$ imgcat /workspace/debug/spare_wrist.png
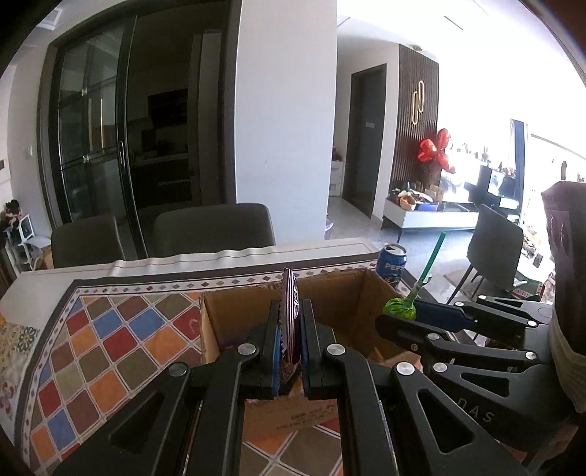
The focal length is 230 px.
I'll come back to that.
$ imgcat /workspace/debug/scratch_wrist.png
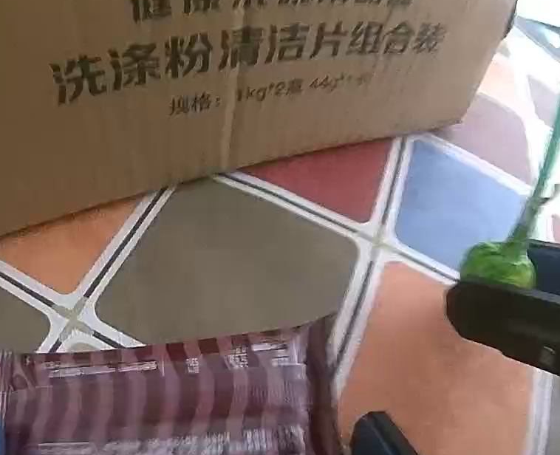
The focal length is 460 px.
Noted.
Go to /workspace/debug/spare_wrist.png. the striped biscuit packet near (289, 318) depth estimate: 0.101 m.
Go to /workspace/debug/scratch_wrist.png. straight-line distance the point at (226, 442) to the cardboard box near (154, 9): 0.108 m.
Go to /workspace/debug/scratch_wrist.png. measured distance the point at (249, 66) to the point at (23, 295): 0.097 m.
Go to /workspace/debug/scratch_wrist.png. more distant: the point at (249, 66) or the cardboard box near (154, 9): The point at (249, 66).
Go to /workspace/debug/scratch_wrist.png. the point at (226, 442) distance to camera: 0.103 m.
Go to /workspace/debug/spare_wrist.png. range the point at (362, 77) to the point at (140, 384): 3.698 m.
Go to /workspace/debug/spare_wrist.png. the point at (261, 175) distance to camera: 1.272 m.
